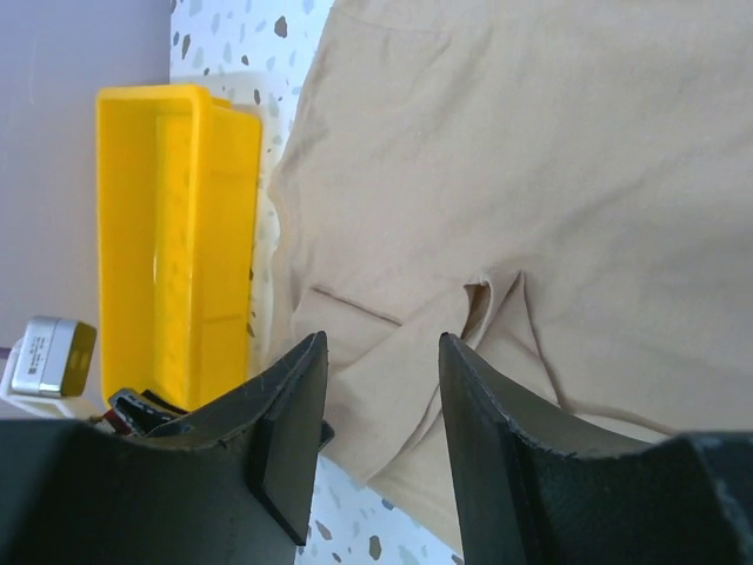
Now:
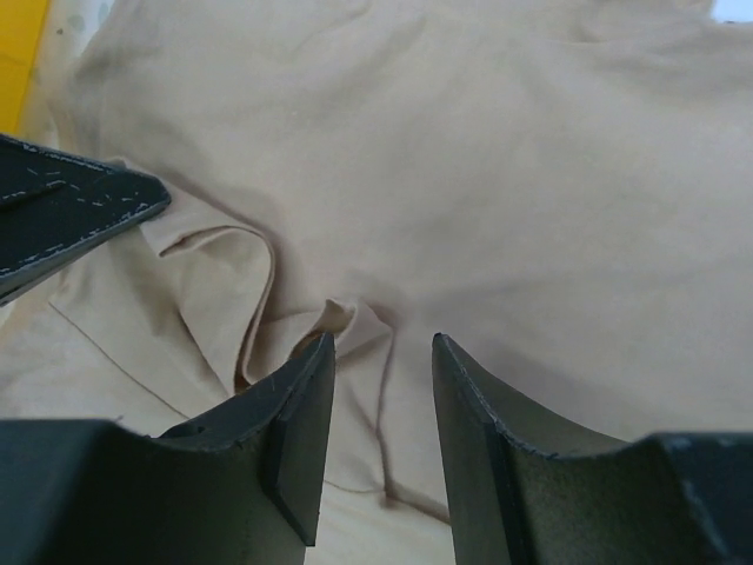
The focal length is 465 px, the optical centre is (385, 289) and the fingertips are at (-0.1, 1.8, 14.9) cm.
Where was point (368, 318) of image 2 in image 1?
[503, 271]
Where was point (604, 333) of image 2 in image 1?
[715, 201]
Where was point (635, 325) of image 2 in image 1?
[743, 182]
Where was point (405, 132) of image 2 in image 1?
[499, 111]
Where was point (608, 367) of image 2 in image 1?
[731, 229]
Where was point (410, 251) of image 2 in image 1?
[526, 199]
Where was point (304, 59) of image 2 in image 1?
[417, 93]
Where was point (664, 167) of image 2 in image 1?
[715, 40]
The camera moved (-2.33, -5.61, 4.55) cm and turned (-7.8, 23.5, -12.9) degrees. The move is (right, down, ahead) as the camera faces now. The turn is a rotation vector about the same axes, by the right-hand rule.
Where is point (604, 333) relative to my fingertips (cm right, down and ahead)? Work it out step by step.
Match in image 1: (715, 201)
Lens distortion: small
Corrected for the turn = (715, 201) rotated by (7.8, -23.5, 12.9) degrees = (503, 201)
Shift in y = 201 − 333 = -132 px
Pixels from centre = 201 − 289 = -88 px
Depth = (focal length × move down − pixels from centre × move ahead) / shift = (465 × (-5.61) − (-88) × 4.55) / (-132) = (-2608.65 − (-400.4)) / (-132) = -2208.25 / (-132) = 16.7 cm
Right of the camera = (x − centre x) × depth / focal length = (604 − 385) × 16.7 / 465 = 7.9 cm
Down from the camera = (y − centre y) × depth / focal length = (333 − 289) × 16.7 / 465 = 1.6 cm
From the fingertips = (right, down, depth) − fingertips = (7.9, 1.6, 16.7) − (-0.1, 1.8, 14.9) = (8.0, -0.2, 1.8) cm
Between the fingers? no
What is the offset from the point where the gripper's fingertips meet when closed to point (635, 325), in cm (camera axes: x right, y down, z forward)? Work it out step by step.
Match in image 1: (743, 182)
Lens distortion: small
Corrected for the turn = (743, 182) rotated by (7.8, -23.5, 12.9) degrees = (526, 191)
Shift in y = 191 − 325 = -134 px
Pixels from centre = 191 − 289 = -98 px
Depth = (focal length × move down − pixels from centre × move ahead) / shift = (465 × (-5.61) − (-98) × 4.55) / (-134) = (-2608.65 − (-445.9)) / (-134) = -2162.75 / (-134) = 16.1 cm
Right of the camera ≈ 8.8 cm
Down from the camera ≈ 1.2 cm
From the fingertips = (right, down, depth) − fingertips = (8.8, 1.2, 16.1) − (-0.1, 1.8, 14.9) = (8.9, -0.6, 1.2) cm
Between the fingers? no
